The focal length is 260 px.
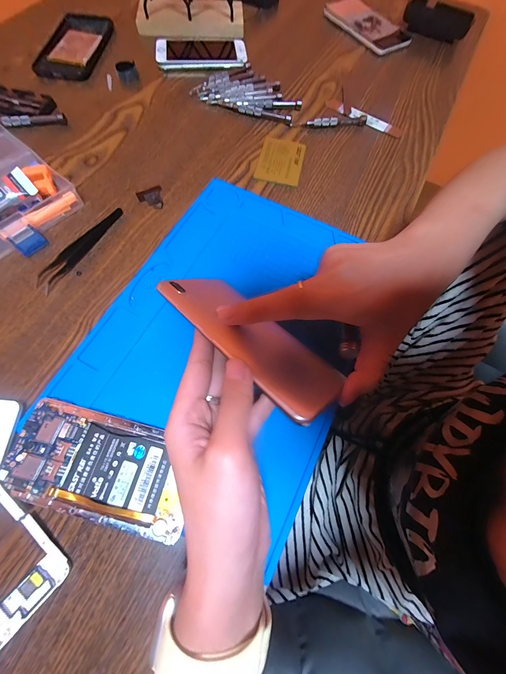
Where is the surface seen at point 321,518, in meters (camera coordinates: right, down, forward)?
(0.108, 0.285, 0.406)

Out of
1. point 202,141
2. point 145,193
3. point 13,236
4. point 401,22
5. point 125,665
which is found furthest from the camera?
point 401,22

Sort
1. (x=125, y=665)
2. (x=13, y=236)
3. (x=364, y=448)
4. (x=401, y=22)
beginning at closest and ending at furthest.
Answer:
(x=125, y=665) < (x=13, y=236) < (x=364, y=448) < (x=401, y=22)

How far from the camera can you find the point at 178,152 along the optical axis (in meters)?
0.329

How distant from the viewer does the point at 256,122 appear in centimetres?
36.0

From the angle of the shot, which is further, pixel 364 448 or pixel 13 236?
pixel 364 448

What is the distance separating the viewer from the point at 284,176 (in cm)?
32.0

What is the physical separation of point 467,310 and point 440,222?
212 mm

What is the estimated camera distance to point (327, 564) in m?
0.404

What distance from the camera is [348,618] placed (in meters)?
0.410

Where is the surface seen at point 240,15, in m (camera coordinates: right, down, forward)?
(-0.021, -0.523, 0.422)

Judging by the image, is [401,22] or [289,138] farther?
[401,22]

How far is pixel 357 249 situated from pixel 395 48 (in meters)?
0.513

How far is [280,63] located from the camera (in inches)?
19.66

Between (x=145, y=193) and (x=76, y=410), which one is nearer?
(x=76, y=410)

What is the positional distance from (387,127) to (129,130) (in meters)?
0.351

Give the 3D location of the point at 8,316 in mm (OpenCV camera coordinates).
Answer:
(-232, -19, 245)

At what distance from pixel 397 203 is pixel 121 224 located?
1.071 feet

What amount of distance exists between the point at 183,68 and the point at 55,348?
0.451 metres

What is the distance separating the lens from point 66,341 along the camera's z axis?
9.45 inches

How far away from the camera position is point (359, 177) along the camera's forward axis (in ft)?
1.082

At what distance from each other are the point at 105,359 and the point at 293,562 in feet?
1.337

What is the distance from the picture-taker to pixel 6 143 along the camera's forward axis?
0.326 meters
